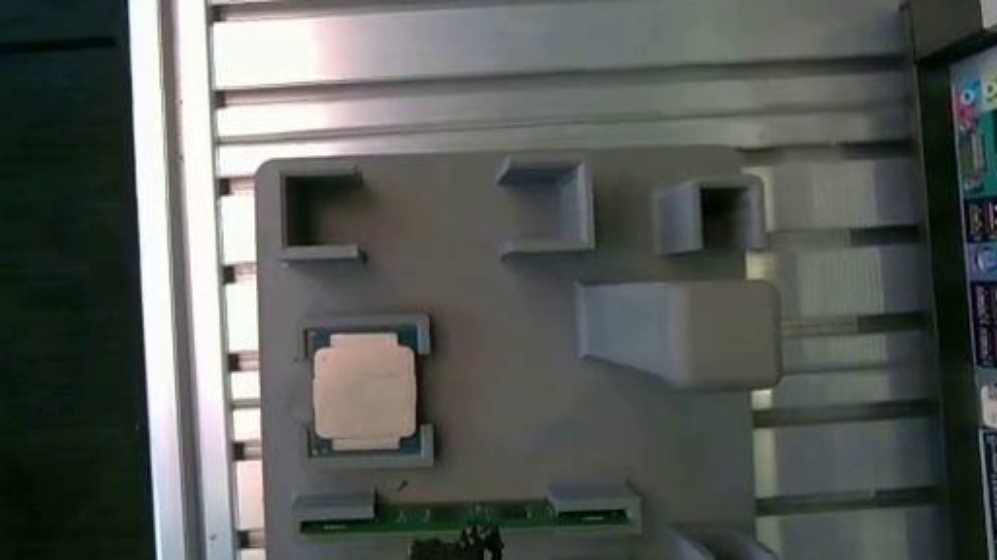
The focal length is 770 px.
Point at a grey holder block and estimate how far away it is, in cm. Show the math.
Pixel: (700, 333)
Opposite edges: (676, 283), (679, 386)
Size in the image = sqrt((679 - 676)**2 + (386 - 283)**2) = 103 px
Real size ~ 2.8 cm
Depth = focal length * real size / size in the image = 770 * 2.8 / 103 = 20.9 cm
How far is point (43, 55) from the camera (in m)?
1.19
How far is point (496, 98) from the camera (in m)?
0.35
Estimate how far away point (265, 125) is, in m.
0.35
